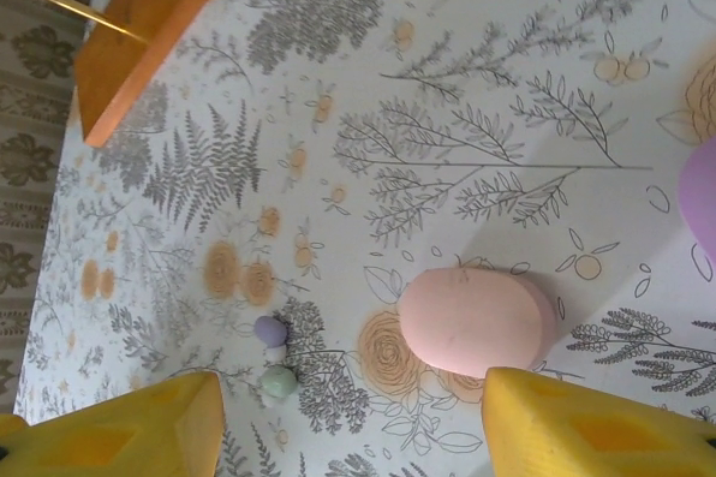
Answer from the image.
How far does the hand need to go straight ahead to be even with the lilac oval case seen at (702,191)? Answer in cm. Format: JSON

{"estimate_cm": 5.7}

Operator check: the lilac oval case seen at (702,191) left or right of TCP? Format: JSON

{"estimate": "right"}

